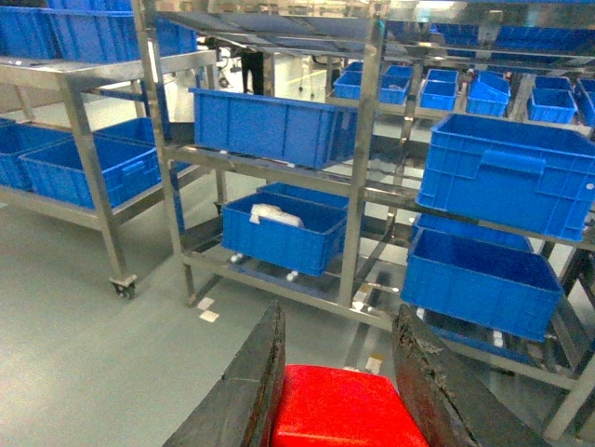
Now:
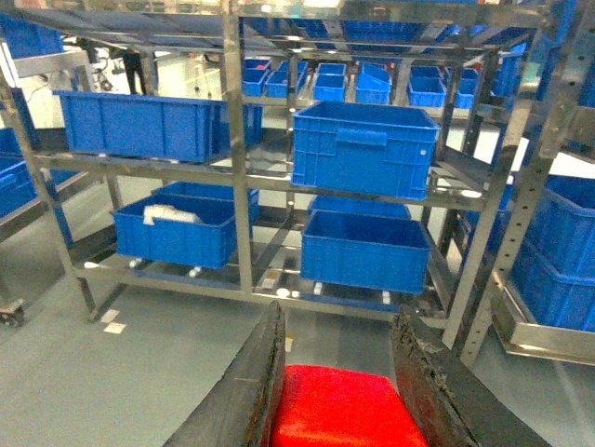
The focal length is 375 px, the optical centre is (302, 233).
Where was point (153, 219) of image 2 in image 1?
[260, 218]
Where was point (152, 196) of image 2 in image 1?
[257, 194]
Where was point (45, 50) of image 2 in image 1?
[182, 49]
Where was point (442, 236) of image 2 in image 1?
[565, 277]
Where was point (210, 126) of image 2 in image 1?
[331, 132]
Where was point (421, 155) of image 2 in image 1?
[587, 189]
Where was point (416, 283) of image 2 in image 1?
[536, 329]
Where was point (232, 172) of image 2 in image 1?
[351, 183]
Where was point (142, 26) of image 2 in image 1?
[279, 28]
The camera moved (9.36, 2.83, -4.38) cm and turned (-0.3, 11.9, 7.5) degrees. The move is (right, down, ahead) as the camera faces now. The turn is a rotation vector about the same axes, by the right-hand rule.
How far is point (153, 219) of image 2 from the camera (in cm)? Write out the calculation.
Same point in image 1: (260, 218)
Lens distortion: small
Without the rotation = (260, 218) rotated by (0.3, -11.9, -7.5) degrees = (176, 226)
Disparity in x = 176 - 153 = 23 px
Pixels from centre = 176 - 302 = -126 px
Depth = (focal length * move right - pixels from centre * move ahead) / disparity = (375 * 9.36 - (-126) * (-4.38)) / 23 = (3510 - 551.88) / 23 = 2958.12 / 23 = 128.6 cm
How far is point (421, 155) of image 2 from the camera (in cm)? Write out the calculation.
Same point in image 1: (587, 189)
Lens distortion: small
Without the rotation = (587, 189) rotated by (0.3, -11.9, -7.5) degrees = (473, 164)
Disparity in x = 473 - 421 = 52 px
Pixels from centre = 473 - 302 = 171 px
Depth = (focal length * move right - pixels from centre * move ahead) / disparity = (375 * 9.36 - 171 * (-4.38)) / 52 = (3510 - (-748.98)) / 52 = 4258.98 / 52 = 81.9 cm
